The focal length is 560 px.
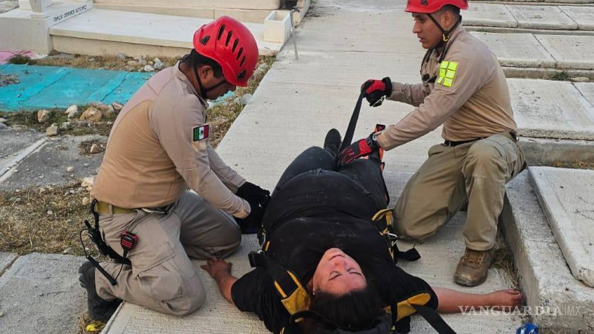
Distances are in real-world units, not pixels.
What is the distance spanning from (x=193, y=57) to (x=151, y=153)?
543 mm

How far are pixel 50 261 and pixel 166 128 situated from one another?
1607mm

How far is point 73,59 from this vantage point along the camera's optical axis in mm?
7766

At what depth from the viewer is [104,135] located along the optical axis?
5617 mm

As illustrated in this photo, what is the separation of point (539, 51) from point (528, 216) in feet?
11.0

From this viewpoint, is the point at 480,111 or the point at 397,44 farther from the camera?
the point at 397,44

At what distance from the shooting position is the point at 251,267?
3.41 m

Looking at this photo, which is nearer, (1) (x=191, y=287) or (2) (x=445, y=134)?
(1) (x=191, y=287)

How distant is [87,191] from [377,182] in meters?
2.40

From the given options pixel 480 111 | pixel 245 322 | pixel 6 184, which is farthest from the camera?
pixel 6 184

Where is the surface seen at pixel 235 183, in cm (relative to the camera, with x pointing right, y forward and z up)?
(-38, 346, -10)

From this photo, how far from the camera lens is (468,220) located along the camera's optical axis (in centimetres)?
323

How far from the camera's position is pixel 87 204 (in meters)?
4.34

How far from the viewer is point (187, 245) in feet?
11.3

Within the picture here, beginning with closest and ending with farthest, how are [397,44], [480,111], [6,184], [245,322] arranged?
[245,322]
[480,111]
[6,184]
[397,44]

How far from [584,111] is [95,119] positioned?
4.65 meters

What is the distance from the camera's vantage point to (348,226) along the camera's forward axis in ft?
9.66

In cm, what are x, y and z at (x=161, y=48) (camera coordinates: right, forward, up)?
(-191, 788, 167)

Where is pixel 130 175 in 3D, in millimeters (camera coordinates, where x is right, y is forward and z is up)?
(-878, 2967, -45)

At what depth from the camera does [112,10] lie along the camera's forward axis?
30.0 ft

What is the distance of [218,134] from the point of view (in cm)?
530

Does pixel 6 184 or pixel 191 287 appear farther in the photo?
pixel 6 184

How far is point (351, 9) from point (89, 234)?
781 centimetres
